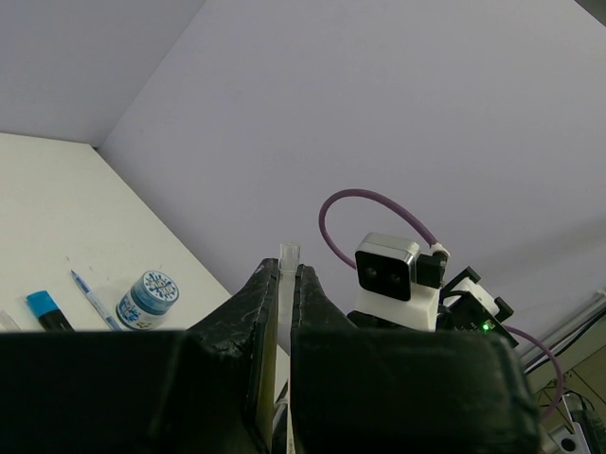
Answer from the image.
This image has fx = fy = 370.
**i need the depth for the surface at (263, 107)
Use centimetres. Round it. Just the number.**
80

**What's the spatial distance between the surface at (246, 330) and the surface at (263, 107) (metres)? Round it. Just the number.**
0.78

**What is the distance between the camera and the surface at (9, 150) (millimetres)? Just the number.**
647

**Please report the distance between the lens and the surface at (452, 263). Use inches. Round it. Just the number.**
29

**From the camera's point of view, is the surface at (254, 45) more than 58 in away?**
nope

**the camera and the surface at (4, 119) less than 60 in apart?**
yep

